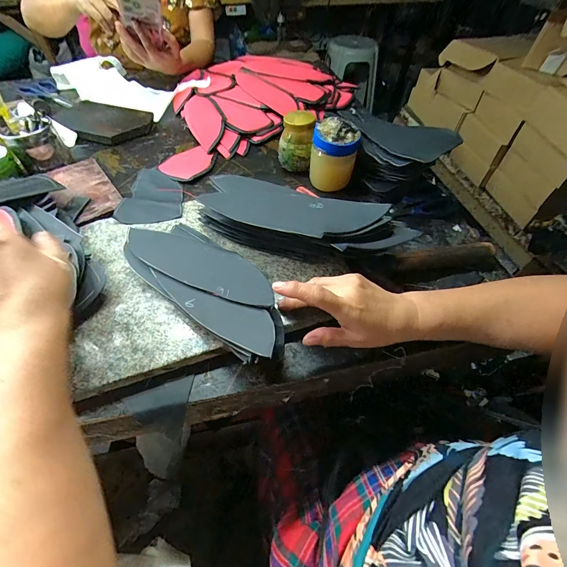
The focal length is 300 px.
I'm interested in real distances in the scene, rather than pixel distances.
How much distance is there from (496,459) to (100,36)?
1.339 metres

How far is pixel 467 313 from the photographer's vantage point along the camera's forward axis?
0.321 m

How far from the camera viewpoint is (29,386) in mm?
211

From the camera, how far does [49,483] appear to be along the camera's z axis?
0.188 m

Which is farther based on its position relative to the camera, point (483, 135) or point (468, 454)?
point (483, 135)

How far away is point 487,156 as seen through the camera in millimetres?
900

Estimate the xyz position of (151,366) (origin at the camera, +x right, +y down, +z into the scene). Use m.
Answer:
(-0.140, 0.087, 0.318)

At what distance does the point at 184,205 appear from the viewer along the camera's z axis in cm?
48.3

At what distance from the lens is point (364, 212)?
1.165 ft

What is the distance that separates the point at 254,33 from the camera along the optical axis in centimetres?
178.3

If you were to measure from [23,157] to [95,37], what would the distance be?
0.662 m

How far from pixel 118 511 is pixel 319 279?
3.019 ft

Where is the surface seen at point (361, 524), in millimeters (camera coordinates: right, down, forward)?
(80, 247, 309)

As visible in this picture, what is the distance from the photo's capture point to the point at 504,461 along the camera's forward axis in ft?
0.786

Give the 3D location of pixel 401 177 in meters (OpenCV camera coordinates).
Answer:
(0.192, -0.172, 0.490)

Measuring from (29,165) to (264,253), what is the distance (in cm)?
50.6

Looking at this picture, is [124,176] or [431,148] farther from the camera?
[124,176]

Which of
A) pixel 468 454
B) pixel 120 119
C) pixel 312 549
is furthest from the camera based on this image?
pixel 120 119

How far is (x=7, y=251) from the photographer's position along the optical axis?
248 mm

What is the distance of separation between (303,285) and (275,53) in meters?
1.935

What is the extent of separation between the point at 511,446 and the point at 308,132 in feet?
1.651

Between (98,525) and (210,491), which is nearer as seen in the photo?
(98,525)

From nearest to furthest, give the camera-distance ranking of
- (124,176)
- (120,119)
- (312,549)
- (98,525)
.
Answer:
1. (98,525)
2. (312,549)
3. (124,176)
4. (120,119)
